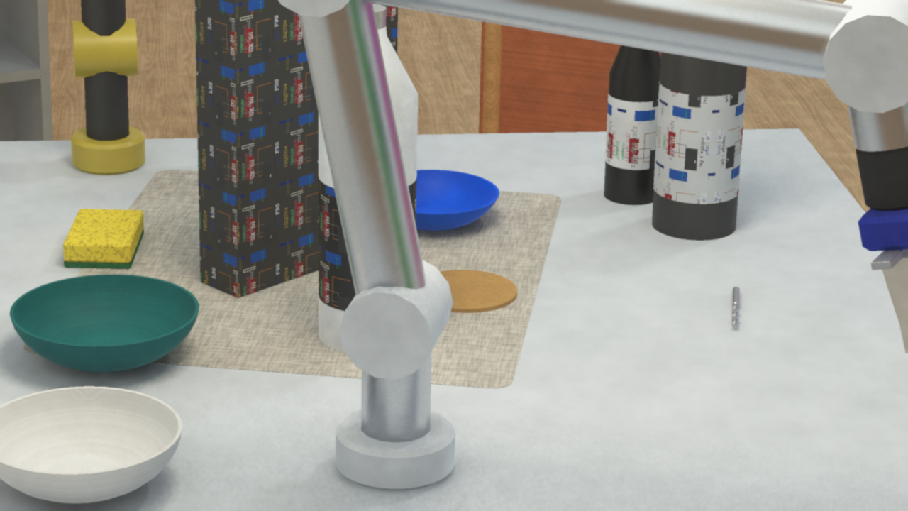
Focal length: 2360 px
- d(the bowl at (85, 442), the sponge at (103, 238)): 0.42 m
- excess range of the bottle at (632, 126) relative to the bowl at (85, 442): 0.55 m
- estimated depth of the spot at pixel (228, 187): 2.22 m
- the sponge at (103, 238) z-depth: 2.32 m
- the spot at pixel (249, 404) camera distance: 2.03 m
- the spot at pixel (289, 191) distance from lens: 2.26 m
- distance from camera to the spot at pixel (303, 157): 2.26 m
